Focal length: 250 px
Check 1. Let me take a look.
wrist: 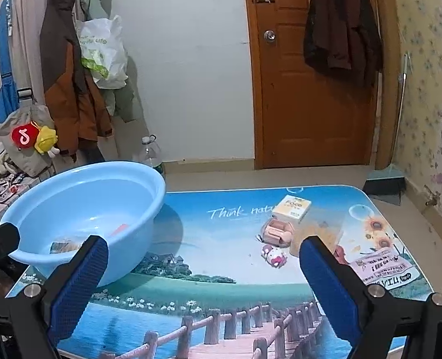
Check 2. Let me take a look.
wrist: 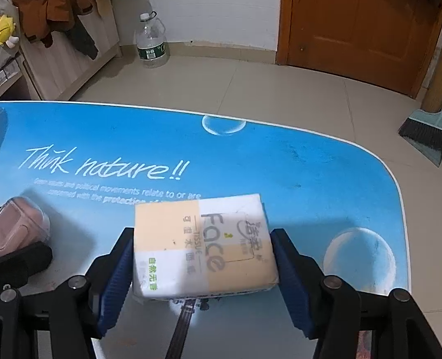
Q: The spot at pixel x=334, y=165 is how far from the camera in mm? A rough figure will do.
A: 168 millimeters.
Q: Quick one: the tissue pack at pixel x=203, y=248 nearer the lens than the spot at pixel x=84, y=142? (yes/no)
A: yes
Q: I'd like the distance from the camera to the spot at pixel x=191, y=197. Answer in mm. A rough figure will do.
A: Close to 154 millimeters.
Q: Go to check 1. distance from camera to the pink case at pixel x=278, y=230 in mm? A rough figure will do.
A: Approximately 342 millimeters.
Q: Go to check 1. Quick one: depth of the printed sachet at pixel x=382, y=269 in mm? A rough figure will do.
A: About 267 millimeters.
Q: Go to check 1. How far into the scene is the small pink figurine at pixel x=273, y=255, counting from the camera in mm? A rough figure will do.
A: Depth: 311 millimeters.
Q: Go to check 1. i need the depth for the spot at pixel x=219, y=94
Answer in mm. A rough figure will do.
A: Approximately 1540 millimeters.
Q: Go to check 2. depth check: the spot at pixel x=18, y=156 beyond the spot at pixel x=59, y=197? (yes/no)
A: yes
